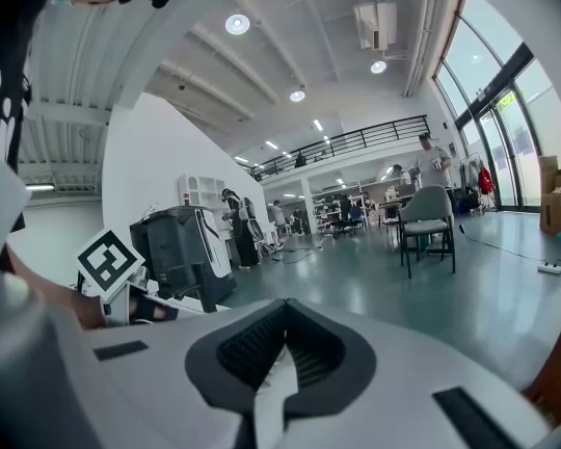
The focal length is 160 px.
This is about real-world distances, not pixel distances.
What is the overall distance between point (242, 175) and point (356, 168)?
428.6 centimetres

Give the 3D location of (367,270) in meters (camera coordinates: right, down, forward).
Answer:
(0.996, 0.539, 1.617)

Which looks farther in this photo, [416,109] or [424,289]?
[416,109]

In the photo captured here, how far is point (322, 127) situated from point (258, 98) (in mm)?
3040

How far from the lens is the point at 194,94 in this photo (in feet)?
14.95

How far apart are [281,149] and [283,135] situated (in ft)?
2.04

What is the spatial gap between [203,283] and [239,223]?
2539 millimetres

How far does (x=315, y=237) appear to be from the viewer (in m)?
4.96

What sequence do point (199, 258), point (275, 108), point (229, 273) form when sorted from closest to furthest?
1. point (199, 258)
2. point (229, 273)
3. point (275, 108)

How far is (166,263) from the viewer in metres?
1.25

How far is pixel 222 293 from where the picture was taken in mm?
1534

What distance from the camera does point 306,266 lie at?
2.31 m

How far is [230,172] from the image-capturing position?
3.86 meters

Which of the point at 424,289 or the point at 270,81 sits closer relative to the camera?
the point at 424,289

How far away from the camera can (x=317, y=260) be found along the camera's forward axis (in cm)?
249.6

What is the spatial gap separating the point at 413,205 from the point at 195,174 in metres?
3.38

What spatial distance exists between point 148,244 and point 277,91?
6996mm

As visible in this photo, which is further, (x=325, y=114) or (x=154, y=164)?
(x=325, y=114)

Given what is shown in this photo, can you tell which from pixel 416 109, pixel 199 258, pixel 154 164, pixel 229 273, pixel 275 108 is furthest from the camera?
pixel 275 108

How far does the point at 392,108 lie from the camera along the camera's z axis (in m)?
4.25

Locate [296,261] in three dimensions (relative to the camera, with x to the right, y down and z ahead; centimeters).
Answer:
(27.8, 64.8, 268.9)

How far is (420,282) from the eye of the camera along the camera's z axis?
1.02 m

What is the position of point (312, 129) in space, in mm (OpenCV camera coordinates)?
(1332, -4134, 6092)
